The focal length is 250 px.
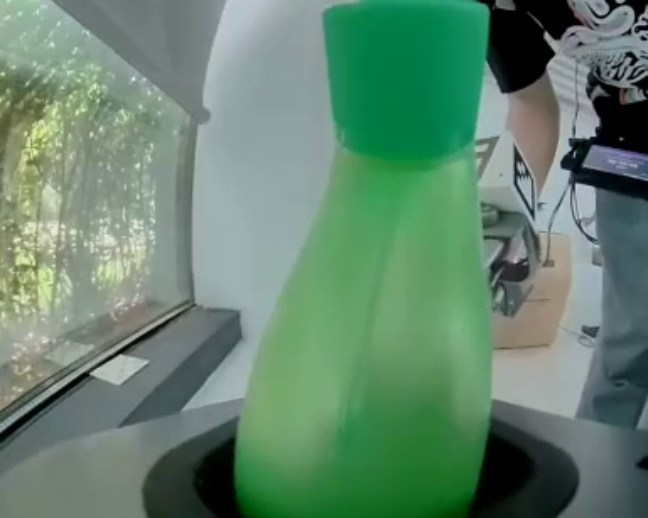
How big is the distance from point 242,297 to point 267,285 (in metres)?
0.043

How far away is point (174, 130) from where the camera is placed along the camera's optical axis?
334 mm

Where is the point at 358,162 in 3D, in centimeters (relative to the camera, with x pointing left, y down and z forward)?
(-0.8, -2.4, 6.1)

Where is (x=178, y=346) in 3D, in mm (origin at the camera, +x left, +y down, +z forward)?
(158, 91, 251)

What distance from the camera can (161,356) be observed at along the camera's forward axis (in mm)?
226

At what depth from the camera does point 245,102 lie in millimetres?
338

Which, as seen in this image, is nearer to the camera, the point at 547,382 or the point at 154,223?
the point at 154,223

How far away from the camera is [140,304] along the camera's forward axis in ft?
1.010

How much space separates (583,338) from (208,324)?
232.4 cm

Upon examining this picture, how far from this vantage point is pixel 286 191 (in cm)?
34.9

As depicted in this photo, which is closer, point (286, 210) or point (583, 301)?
point (286, 210)

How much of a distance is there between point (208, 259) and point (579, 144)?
554mm

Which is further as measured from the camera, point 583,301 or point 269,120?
point 583,301

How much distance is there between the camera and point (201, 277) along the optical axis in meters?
0.369

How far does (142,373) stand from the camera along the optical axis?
0.194 meters

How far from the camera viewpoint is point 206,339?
278 mm

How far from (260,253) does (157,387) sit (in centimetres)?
21.5

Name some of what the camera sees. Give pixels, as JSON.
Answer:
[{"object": "bottle", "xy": [365, 348]}]
